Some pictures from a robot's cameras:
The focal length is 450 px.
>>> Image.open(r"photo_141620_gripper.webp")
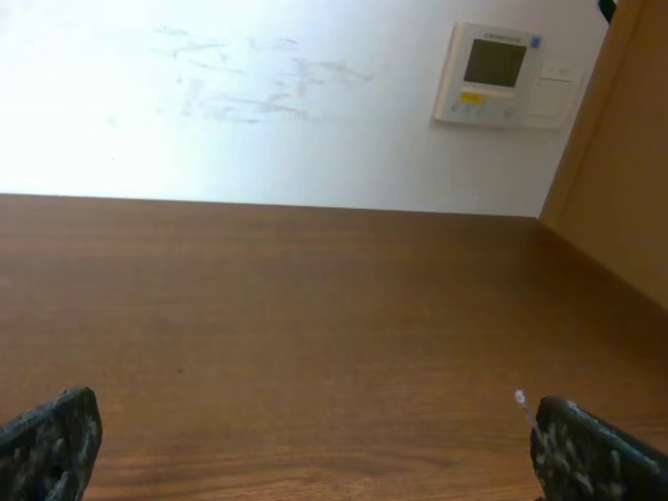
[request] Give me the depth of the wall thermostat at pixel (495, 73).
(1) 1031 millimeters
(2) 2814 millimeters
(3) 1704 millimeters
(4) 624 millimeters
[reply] 4
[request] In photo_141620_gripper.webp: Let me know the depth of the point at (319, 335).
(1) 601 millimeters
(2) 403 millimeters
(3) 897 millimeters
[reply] 2
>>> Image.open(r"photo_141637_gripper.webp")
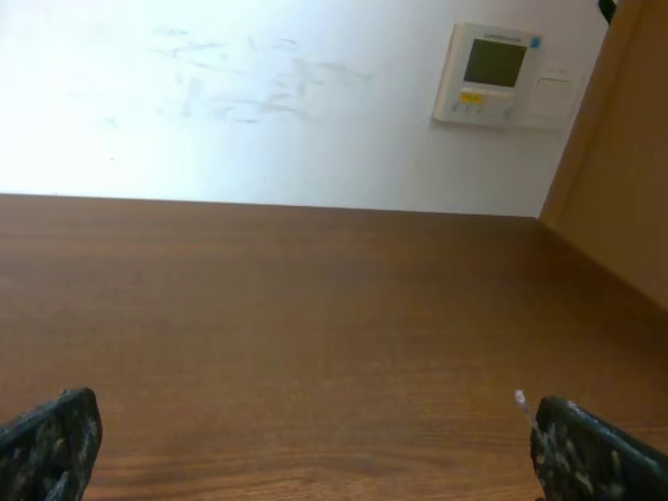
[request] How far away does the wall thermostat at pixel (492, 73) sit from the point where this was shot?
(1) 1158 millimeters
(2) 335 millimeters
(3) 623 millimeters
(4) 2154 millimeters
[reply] 3
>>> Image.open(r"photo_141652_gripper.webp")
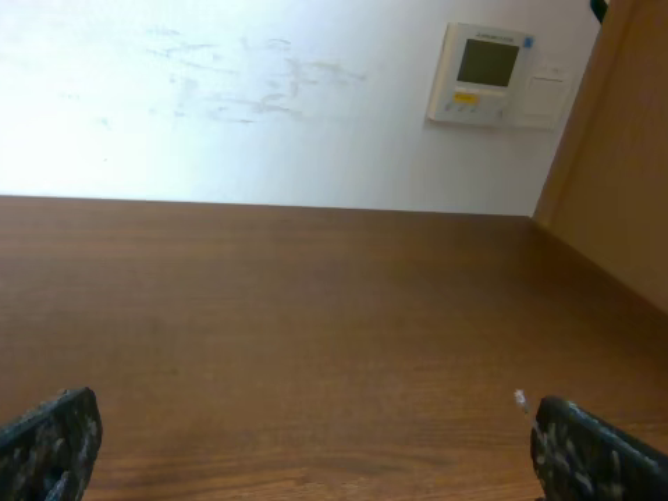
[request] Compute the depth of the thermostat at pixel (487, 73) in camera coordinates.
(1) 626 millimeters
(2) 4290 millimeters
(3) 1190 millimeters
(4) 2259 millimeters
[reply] 1
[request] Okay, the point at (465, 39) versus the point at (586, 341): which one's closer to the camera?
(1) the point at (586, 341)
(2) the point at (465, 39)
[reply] 1
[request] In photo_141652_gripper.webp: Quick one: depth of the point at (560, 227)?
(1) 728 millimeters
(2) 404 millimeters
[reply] 1
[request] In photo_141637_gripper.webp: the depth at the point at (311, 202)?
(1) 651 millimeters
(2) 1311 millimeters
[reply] 1
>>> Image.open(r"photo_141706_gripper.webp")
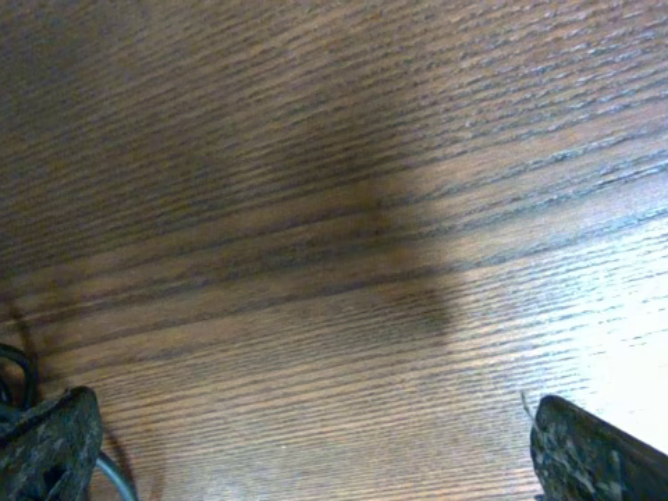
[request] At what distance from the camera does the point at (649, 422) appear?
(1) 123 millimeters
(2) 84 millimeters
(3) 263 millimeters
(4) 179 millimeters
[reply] 1
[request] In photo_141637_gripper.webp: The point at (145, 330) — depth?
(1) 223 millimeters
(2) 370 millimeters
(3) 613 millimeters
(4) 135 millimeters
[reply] 2
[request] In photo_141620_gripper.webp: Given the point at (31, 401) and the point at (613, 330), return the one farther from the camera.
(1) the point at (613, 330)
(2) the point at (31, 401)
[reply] 1
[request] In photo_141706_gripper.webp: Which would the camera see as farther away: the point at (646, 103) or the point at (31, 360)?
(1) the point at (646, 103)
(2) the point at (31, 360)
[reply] 2
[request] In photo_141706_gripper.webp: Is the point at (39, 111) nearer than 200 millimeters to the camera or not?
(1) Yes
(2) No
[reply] 1
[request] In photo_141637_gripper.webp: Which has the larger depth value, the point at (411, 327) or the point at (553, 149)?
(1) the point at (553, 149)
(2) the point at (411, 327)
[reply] 1
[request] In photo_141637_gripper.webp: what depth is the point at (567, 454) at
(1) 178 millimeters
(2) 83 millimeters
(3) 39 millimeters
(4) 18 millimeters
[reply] 2
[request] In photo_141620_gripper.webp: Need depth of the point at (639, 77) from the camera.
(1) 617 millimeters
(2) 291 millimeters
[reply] 1
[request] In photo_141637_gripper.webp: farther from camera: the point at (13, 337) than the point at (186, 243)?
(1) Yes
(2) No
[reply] 2
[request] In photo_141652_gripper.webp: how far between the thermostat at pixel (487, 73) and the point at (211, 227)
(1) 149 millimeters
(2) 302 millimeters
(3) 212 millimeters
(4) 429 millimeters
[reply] 4
